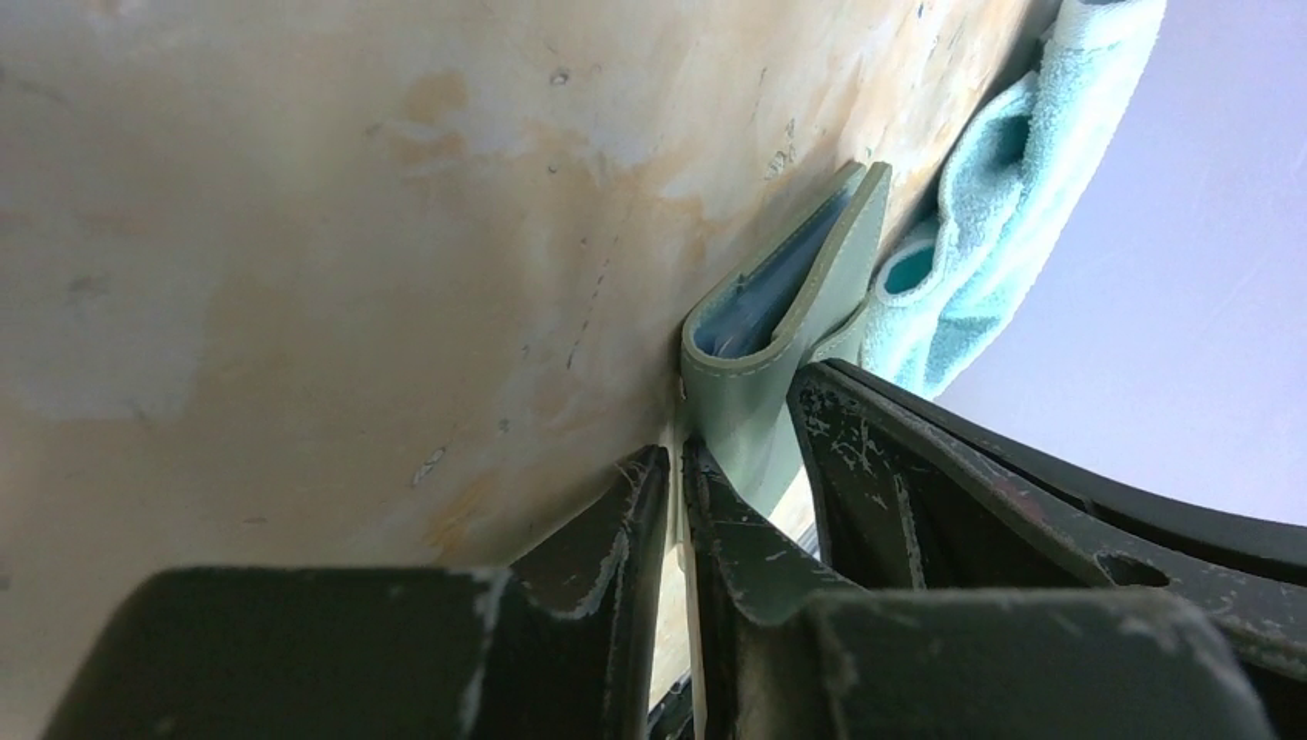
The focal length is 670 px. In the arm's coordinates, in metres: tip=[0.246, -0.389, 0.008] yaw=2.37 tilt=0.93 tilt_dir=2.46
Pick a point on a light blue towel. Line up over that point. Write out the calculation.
Light blue towel: pixel (954, 278)
Where the gripper would land: (664, 456)
Gap right in the image ≈ 0.160 m
Gap up in the image ≈ -0.040 m (measured parallel to the ground, though from here the point appears above the landing spot)
Image right, in the arm's axes = (cos(yaw), sin(yaw)) = (cos(2.37), sin(2.37)) = (-0.717, 0.697)
Image up, in the arm's axes = (-sin(yaw), cos(yaw)) = (-0.697, -0.717)
Move = gap right · image right + gap up · image up = 0.160 · (-0.717, 0.697) + (-0.040) · (-0.697, -0.717) = (-0.087, 0.140) m
Target = tip + move = (0.246, -0.389) + (-0.087, 0.140) = (0.159, -0.249) m
Length of the move = √((-0.087)² + 0.140²) = 0.165 m
Lined up to begin with (within 0.02 m)? 0.165 ≥ 0.02, so no
